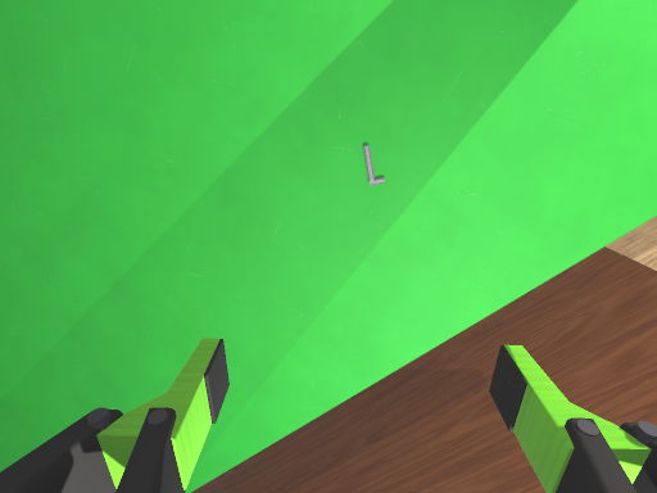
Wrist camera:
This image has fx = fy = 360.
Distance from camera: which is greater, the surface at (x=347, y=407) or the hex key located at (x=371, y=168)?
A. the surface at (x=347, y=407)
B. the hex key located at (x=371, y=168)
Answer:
A
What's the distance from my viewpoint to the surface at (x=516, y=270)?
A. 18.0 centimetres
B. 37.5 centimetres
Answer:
B
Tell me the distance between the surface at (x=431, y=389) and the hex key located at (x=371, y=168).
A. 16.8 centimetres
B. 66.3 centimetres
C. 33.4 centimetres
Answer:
B
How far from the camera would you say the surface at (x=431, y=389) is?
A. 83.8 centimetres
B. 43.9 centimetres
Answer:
A
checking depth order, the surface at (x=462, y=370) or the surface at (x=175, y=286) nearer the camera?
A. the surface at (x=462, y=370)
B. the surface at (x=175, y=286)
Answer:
B
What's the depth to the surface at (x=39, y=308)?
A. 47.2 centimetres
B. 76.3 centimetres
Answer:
A
